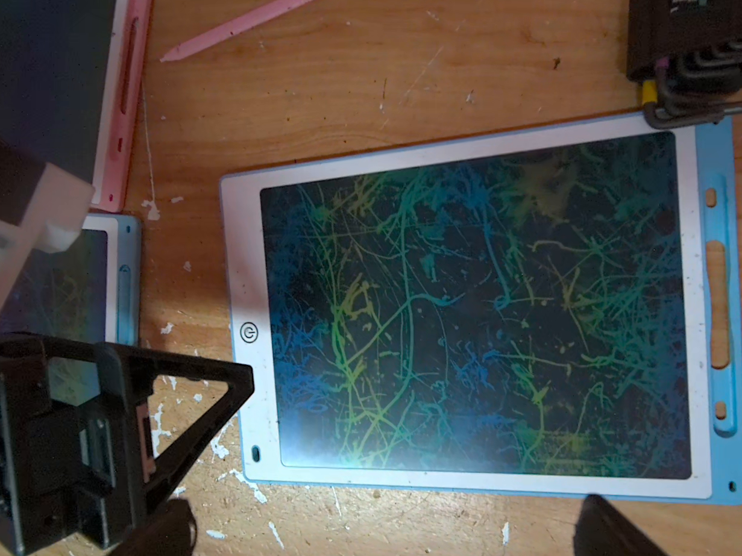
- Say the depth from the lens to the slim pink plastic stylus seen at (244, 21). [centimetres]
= 25.8
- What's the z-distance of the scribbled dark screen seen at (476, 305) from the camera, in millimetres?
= 230
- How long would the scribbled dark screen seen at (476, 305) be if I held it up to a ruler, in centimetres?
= 23.1
